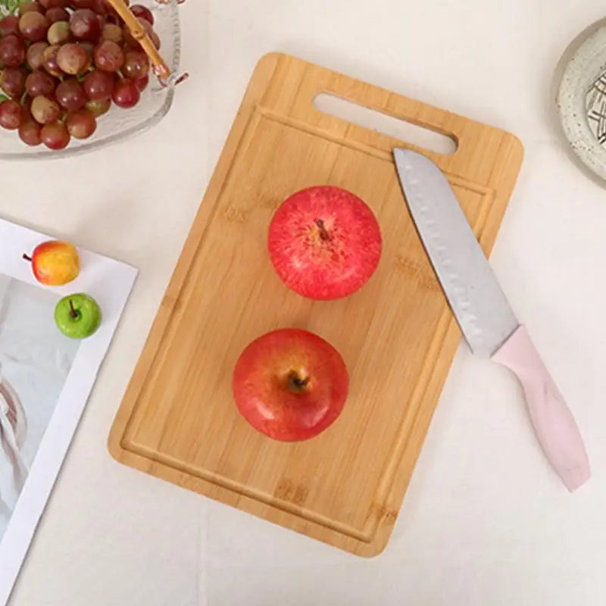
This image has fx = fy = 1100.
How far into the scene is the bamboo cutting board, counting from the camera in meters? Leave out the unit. 0.805
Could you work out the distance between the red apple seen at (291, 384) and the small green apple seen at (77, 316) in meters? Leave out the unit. 0.166
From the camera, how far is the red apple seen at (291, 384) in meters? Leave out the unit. 0.749
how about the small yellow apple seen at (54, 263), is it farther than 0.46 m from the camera yes
